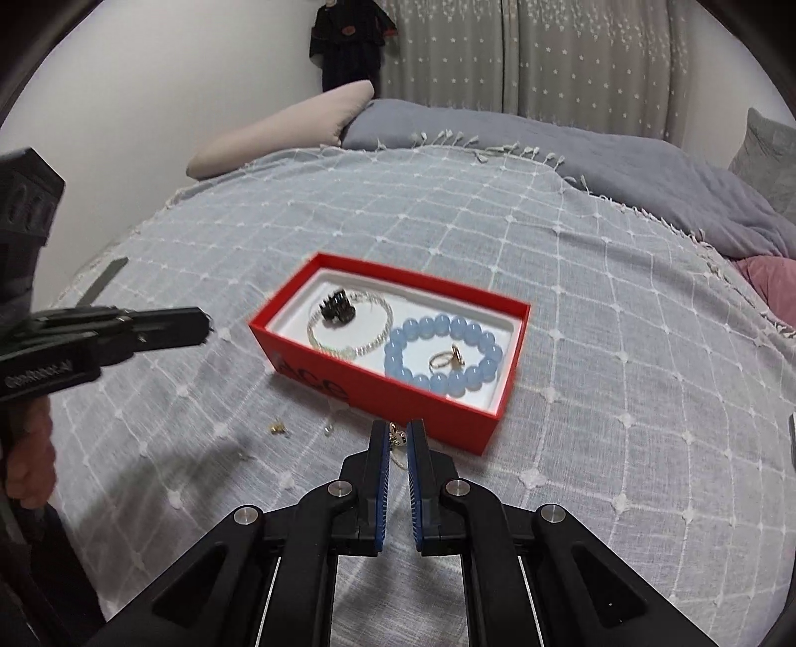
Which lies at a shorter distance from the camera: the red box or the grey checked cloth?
The red box.
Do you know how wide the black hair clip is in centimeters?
2.3 centimetres.
